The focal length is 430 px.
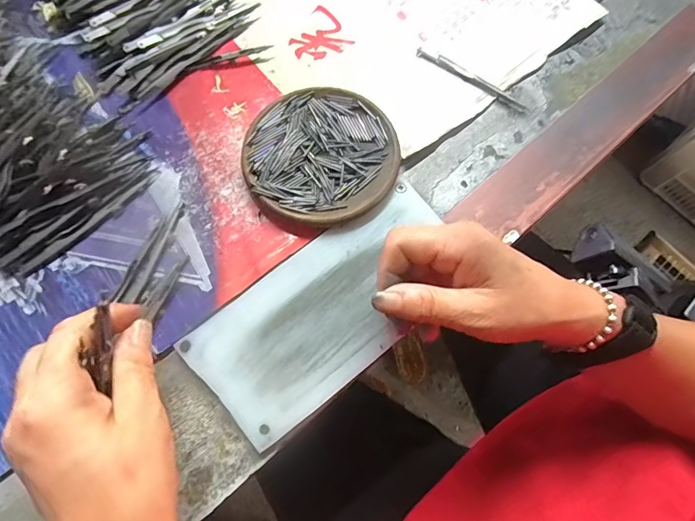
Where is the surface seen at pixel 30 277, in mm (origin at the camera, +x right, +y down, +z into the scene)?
(-223, 12, 322)

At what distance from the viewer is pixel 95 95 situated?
1.175 ft

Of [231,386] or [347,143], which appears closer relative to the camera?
[231,386]

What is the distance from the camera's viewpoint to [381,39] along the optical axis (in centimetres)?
37.0

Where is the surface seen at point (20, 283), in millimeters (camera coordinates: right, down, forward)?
(-229, 16, 321)

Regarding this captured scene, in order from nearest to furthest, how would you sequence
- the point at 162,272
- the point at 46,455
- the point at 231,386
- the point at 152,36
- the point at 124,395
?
the point at 46,455
the point at 124,395
the point at 231,386
the point at 162,272
the point at 152,36

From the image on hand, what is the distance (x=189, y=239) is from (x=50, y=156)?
0.11 metres

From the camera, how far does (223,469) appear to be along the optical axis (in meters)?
0.28

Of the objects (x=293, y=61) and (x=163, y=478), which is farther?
(x=293, y=61)

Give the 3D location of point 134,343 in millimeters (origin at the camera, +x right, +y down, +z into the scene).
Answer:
(-117, 46, 249)

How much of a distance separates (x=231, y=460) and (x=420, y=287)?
0.552 feet

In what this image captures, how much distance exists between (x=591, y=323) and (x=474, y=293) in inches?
2.98

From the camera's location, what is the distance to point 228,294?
0.31 metres

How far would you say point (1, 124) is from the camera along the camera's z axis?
0.32m

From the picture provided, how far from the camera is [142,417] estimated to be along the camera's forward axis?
219mm

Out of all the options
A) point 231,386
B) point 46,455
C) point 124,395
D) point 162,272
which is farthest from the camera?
point 162,272

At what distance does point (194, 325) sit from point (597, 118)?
0.36 metres

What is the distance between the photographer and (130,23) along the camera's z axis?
35.5 centimetres

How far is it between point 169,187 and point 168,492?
0.21 metres

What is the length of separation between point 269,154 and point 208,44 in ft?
0.39

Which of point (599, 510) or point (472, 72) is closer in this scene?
point (599, 510)

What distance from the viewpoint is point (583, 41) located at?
37.5cm

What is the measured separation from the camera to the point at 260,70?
1.209 feet
